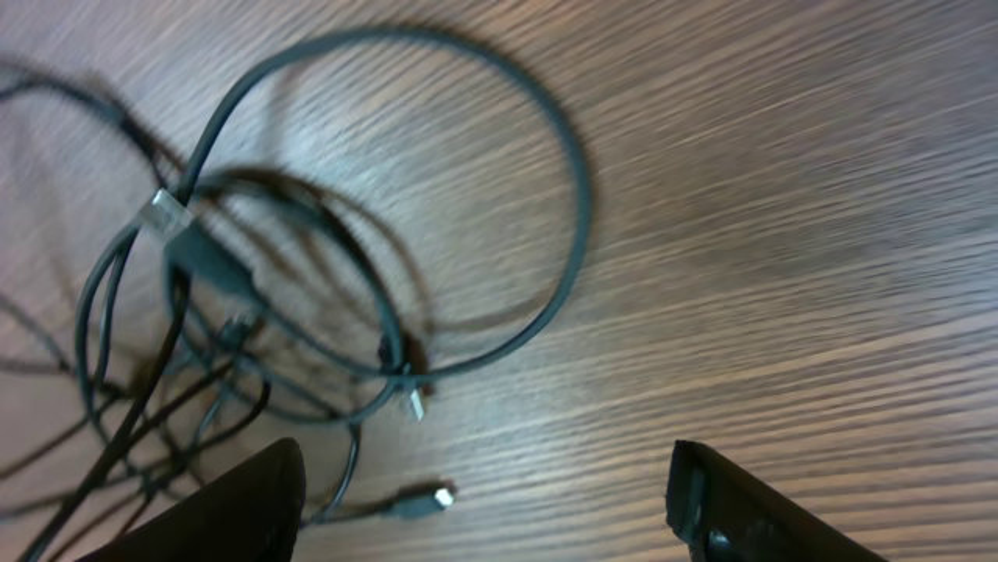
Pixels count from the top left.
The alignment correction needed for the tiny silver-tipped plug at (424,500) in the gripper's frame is 3 centimetres left and 11 centimetres down.
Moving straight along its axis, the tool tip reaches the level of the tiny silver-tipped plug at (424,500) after 9 centimetres.
